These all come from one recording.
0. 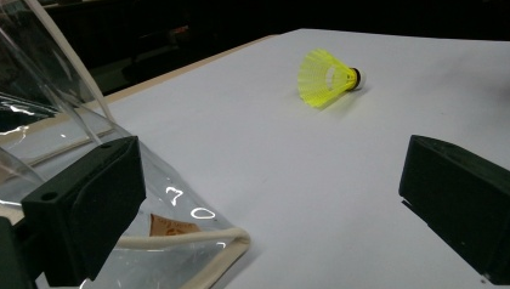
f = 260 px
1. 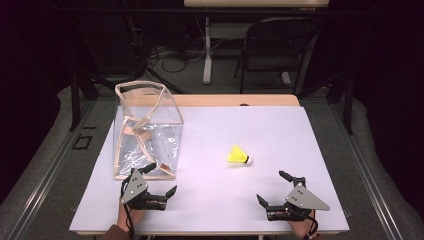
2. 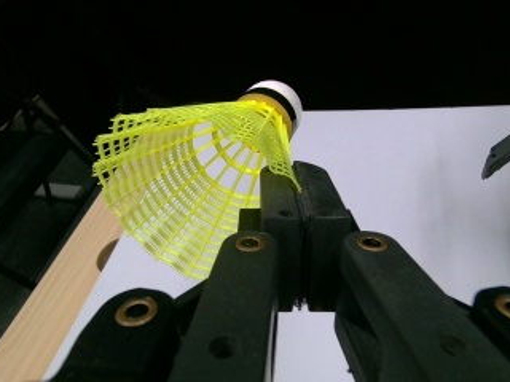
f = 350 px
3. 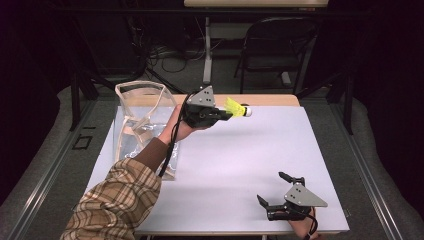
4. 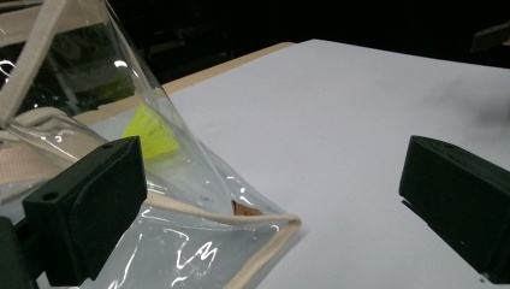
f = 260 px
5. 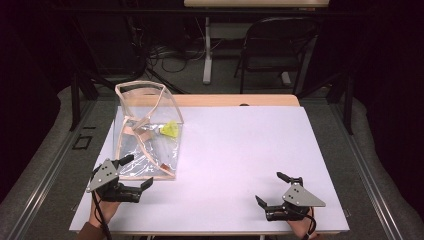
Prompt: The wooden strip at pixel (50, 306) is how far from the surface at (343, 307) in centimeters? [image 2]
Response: 42.7cm.

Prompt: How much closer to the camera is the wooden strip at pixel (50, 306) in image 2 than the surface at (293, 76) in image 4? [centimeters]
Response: 8.9cm.

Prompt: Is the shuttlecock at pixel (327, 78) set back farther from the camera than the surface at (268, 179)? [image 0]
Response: Yes.

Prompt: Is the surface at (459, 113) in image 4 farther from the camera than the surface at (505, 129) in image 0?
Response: Yes.

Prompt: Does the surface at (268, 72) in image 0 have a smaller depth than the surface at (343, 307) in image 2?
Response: No.

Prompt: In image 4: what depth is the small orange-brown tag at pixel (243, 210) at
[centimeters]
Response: 20.5cm.

